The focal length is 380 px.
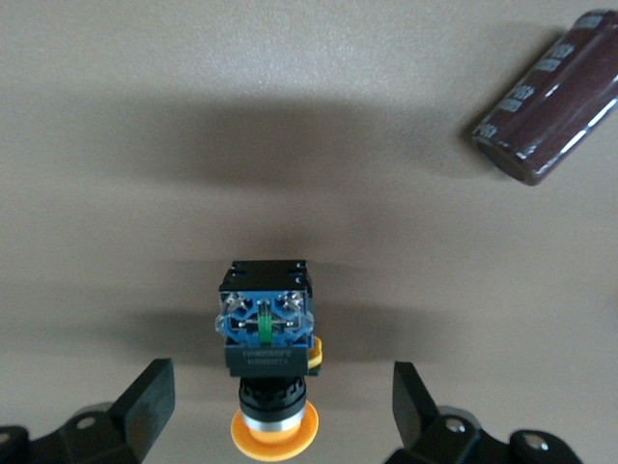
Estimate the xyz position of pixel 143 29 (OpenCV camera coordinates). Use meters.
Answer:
(-0.060, -0.073, 0.132)

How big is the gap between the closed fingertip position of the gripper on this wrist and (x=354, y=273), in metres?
0.052

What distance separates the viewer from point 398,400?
14.0 cm

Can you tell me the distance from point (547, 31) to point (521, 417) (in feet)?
0.599

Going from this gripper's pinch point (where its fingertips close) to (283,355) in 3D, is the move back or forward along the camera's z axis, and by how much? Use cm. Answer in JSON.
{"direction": "back", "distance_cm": 1.9}

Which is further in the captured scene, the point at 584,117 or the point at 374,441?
the point at 374,441

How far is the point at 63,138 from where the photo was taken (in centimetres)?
14.3

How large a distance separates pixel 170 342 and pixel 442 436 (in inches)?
4.98

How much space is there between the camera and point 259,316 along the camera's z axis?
142 millimetres

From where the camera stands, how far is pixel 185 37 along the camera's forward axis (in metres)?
0.133

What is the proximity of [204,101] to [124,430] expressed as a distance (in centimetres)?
11.4

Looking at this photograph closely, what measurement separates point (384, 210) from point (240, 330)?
0.075 meters

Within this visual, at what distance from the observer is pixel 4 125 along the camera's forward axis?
0.463 ft

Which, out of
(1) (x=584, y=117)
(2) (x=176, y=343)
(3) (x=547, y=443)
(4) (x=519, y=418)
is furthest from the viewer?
(4) (x=519, y=418)

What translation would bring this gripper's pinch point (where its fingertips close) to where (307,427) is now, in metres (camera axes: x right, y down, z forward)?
(0.009, 0.026, 0.001)

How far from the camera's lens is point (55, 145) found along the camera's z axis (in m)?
0.144

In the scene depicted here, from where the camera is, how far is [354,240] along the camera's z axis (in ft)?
0.526

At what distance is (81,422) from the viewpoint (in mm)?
104

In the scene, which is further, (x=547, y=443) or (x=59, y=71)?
(x=59, y=71)

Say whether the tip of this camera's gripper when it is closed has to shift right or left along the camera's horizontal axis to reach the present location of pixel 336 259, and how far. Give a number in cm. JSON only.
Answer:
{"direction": "right", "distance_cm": 2.2}

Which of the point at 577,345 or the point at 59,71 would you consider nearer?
the point at 59,71

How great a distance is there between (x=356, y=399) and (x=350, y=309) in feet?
0.172

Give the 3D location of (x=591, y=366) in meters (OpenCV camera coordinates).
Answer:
(0.140, 0.067, 0.185)

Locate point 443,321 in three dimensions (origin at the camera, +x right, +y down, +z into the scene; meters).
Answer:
(0.062, 0.041, 0.175)

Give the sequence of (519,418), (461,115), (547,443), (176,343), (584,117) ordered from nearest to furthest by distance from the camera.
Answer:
(547,443)
(584,117)
(461,115)
(176,343)
(519,418)

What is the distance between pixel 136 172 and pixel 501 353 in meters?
0.186

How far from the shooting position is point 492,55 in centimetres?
13.7
